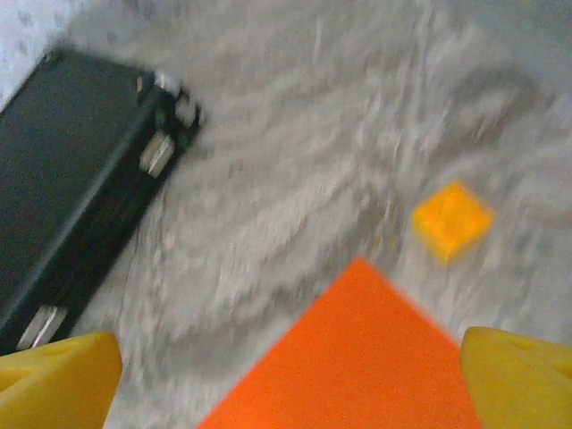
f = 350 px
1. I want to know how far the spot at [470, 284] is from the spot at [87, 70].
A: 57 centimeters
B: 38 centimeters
B
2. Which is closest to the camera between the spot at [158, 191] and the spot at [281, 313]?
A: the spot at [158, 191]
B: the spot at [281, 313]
B
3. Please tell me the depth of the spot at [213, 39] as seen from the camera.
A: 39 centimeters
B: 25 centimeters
A
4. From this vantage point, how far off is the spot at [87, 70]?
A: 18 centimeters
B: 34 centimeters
B
